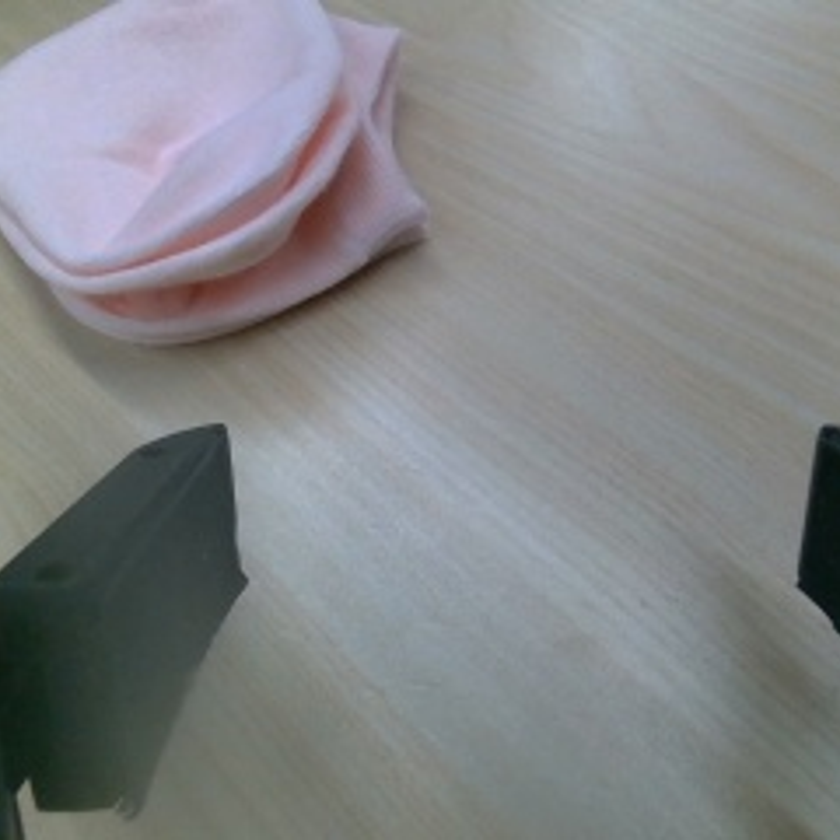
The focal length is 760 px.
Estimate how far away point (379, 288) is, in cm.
15.6
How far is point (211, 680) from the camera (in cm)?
11.5
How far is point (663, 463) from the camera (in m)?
0.13
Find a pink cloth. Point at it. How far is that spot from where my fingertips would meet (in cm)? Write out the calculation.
Where the fingertips would meet: pixel (514, 463), depth ≈ 11.2 cm
Pink cloth: pixel (201, 204), depth ≈ 12.8 cm
Ahead = object depth - fingertip depth = 12.8 - 11.2 = 1.6 cm
Right of the fingertips ≈ -5.1 cm
Down from the fingertips ≈ -4.3 cm
Distance = √(ahead² + right² + down²) = √(1.6² + (-5.1)² + (-4.3)²) = 6.9 cm
